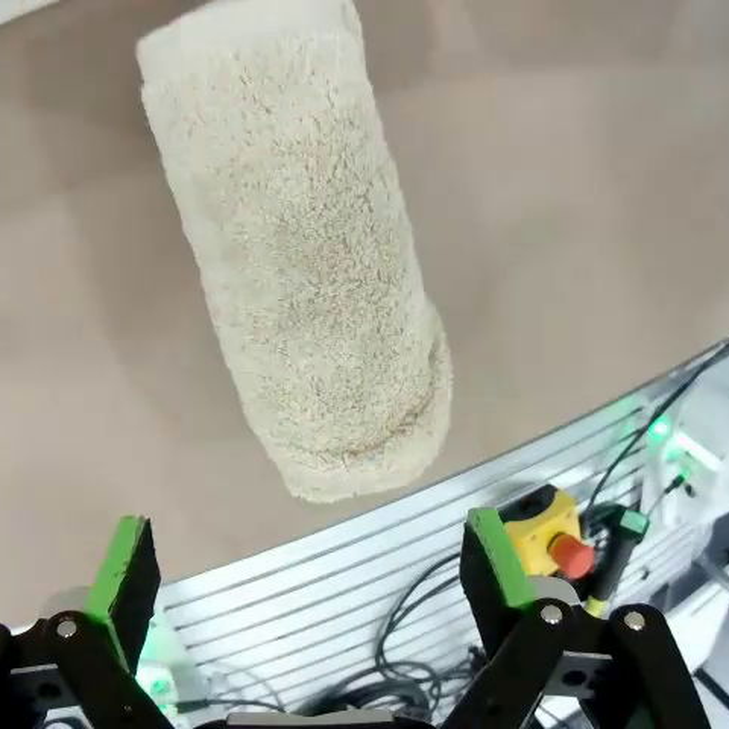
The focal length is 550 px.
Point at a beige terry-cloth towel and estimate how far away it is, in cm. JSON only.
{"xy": [280, 167], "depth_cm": 17.9}
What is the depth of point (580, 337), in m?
0.333
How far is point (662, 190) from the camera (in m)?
0.317
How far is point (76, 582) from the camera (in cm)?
29.4
